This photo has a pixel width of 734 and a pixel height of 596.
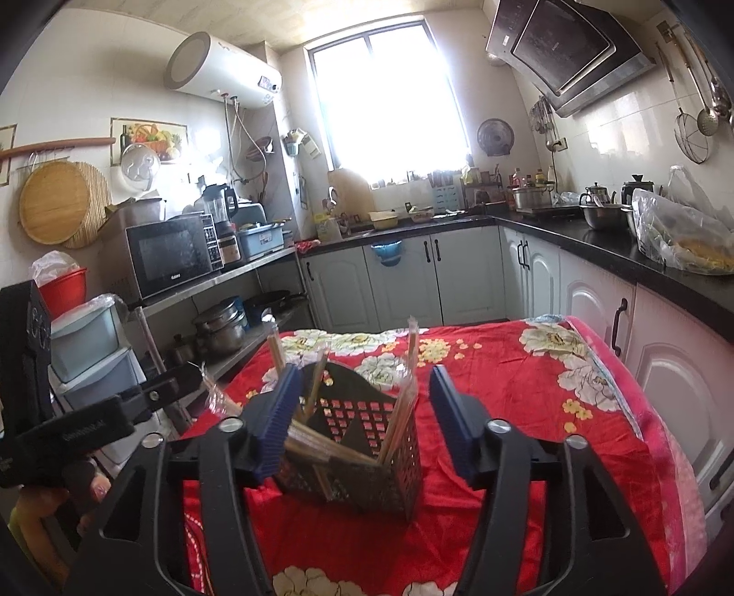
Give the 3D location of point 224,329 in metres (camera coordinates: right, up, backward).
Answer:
(-0.611, -0.121, -1.113)

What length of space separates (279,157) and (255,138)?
10.76 inches

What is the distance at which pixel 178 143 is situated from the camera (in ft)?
3.94

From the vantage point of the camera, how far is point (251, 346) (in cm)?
123.1

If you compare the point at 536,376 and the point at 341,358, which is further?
the point at 341,358

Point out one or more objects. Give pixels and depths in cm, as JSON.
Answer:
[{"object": "dark countertop", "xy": [596, 242], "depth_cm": 46.1}]

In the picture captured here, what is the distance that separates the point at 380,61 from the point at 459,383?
258.8cm

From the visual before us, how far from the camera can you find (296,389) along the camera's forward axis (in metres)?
0.10

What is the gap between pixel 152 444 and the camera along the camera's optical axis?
0.06 meters

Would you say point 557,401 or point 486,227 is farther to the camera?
point 486,227

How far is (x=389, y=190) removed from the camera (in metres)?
2.05

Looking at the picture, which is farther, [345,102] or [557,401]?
[345,102]

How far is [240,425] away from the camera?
0.07 m

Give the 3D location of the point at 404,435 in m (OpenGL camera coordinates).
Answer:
(0.034, -0.115, -0.221)

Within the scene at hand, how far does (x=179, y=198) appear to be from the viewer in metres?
1.25

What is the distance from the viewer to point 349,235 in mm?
2053

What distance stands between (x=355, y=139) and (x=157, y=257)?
72.62 inches

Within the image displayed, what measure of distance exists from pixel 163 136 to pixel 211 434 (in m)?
1.78
